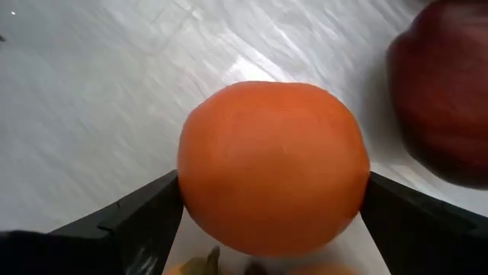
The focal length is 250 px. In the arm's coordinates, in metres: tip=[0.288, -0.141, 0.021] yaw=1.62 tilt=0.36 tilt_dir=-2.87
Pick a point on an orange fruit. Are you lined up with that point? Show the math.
Orange fruit: at (272, 165)
Where the gripper would land: (269, 181)
Gap right in the image: about 0.001 m
Gap up in the image: about 0.010 m
Image right, in the arm's axes = (cos(yaw), sin(yaw)) = (cos(1.62), sin(1.62)) = (-0.049, 0.999)
Image up, in the arm's axes = (-sin(yaw), cos(yaw)) = (-0.999, -0.049)
Move = gap right * image right + gap up * image up = 0.001 * (-0.049, 0.999) + 0.010 * (-0.999, -0.049) = (-0.010, 0.001) m
New position = tip + move = (0.288, -0.141) + (-0.010, 0.001) = (0.278, -0.140) m
Distance to move = sqrt((-0.010)^2 + 0.001^2) = 0.010 m
Lined up (within 0.02 m)? 0.010 < 0.02, so yes
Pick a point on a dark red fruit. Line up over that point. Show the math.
Dark red fruit: at (441, 91)
Where the gripper would land: (269, 181)
Gap right in the image: about 0.067 m
Gap up in the image: about 0.038 m
Image right, in the arm's axes = (cos(yaw), sin(yaw)) = (cos(1.62), sin(1.62)) = (-0.049, 0.999)
Image up, in the arm's axes = (-sin(yaw), cos(yaw)) = (-0.999, -0.049)
Move = gap right * image right + gap up * image up = 0.067 * (-0.049, 0.999) + 0.038 * (-0.999, -0.049) = (-0.041, 0.065) m
New position = tip + move = (0.288, -0.141) + (-0.041, 0.065) = (0.247, -0.076) m
Distance to move = sqrt((-0.041)^2 + 0.065^2) = 0.077 m
Lined up to begin with (within 0.02 m)? 0.077 >= 0.02, so no
